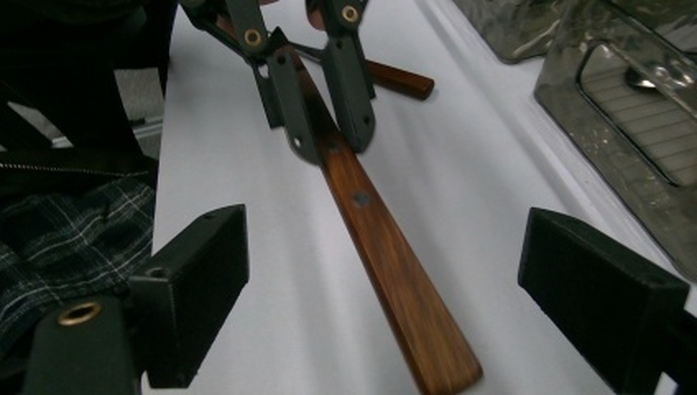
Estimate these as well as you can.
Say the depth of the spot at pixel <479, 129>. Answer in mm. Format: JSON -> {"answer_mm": 235}
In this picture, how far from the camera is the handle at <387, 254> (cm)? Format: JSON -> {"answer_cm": 10.5}
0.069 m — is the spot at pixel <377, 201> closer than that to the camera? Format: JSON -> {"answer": false}
